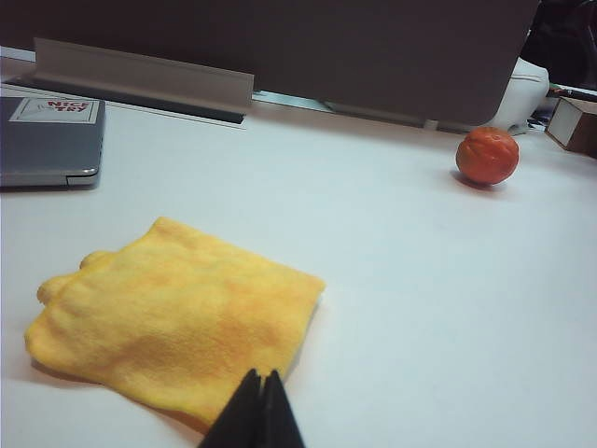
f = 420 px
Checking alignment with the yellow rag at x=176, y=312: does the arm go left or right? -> Left
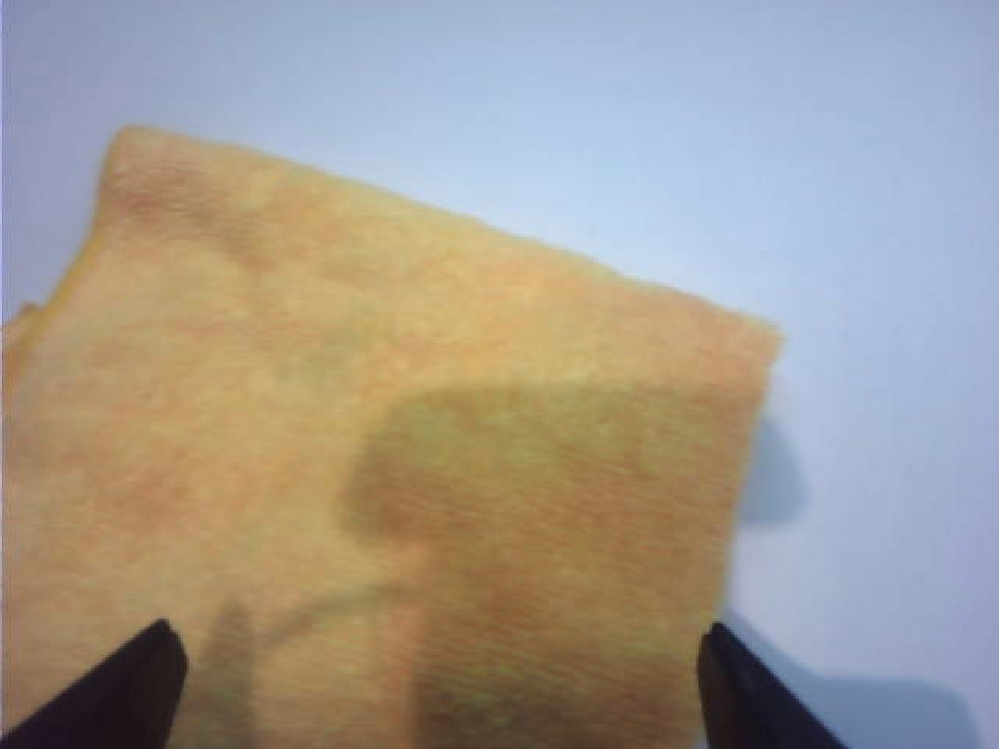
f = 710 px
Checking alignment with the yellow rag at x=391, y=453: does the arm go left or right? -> Left
